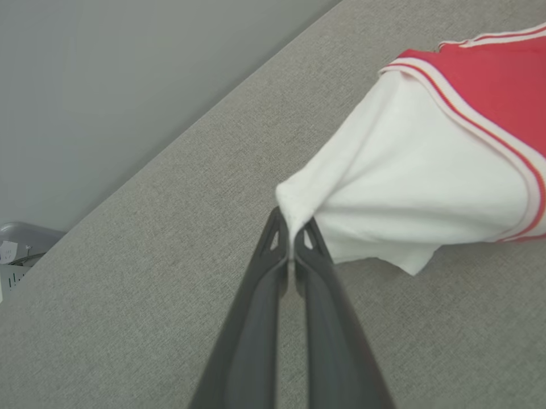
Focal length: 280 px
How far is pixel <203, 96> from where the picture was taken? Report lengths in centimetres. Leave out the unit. 50.4
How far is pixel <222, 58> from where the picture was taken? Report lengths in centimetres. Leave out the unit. 46.3
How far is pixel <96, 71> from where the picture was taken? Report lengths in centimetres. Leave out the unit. 36.9
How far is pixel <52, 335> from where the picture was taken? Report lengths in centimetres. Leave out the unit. 24.1
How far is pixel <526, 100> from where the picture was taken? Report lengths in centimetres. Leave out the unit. 13.7
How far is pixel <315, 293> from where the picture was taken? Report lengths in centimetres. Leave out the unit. 7.1
